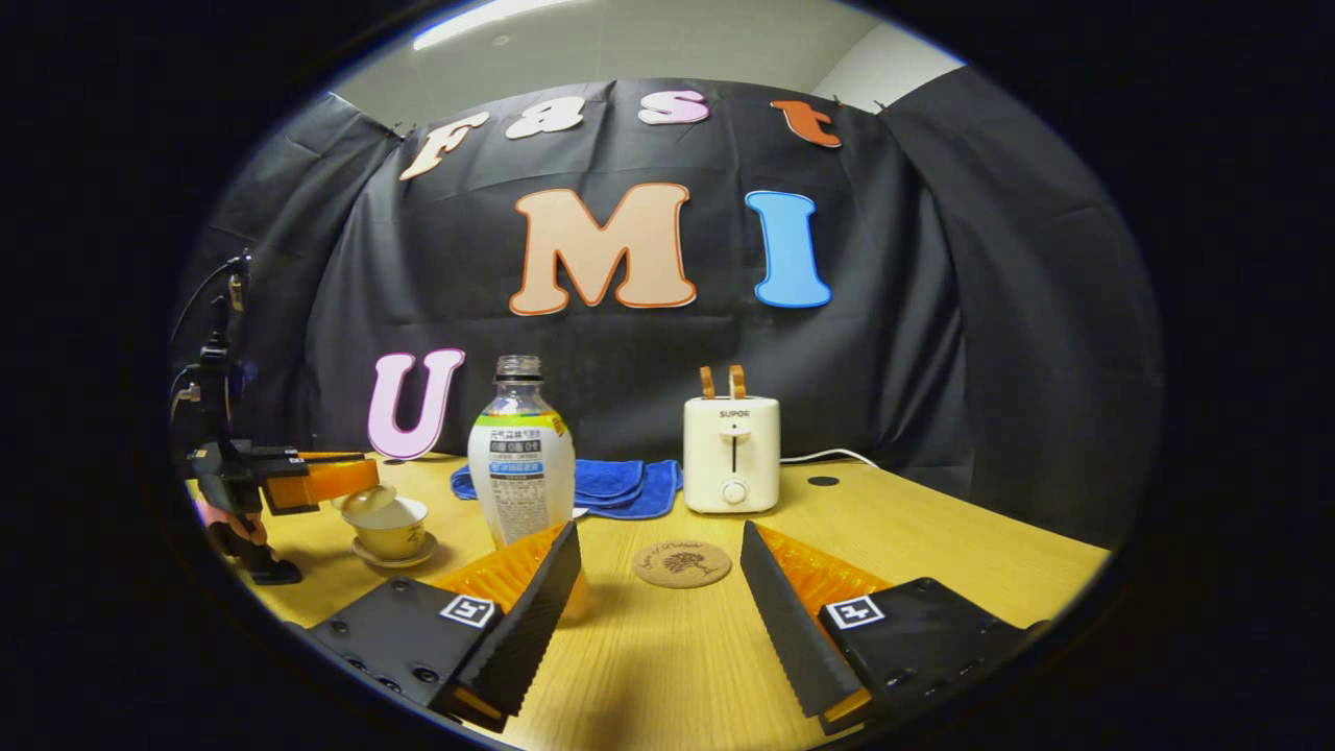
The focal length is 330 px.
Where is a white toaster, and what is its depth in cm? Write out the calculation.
Location: (730, 431)
Edges: (683, 454), (779, 454)
Apparent size = 779 - 683 = 96 px
Actual size ~ 12.4 cm
Depth = focal length * actual size / apparent size = 330 * 12.4 / 96 = 42.6 cm
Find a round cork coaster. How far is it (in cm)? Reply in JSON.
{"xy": [679, 564], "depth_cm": 27.8}
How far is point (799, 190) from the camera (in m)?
0.601
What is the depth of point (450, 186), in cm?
59.8
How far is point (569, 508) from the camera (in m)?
0.186
